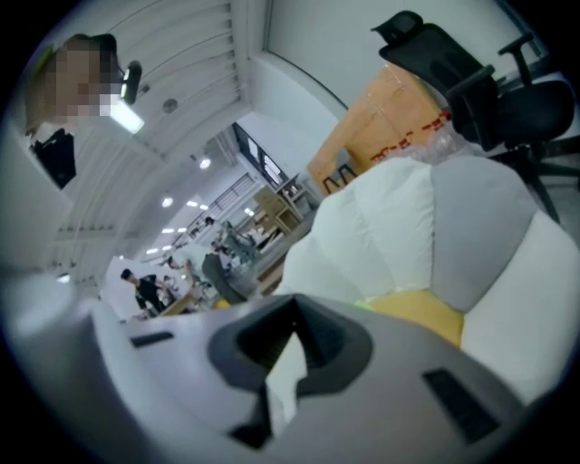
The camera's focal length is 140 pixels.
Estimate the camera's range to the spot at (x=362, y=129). 98.6 cm.
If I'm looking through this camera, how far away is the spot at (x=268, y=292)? 158.4 cm.
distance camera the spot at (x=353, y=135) 110.4 cm.
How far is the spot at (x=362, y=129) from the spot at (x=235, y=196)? 504.7 cm.
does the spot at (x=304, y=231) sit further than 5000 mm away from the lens Nope.
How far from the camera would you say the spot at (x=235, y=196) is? 507.7 cm.
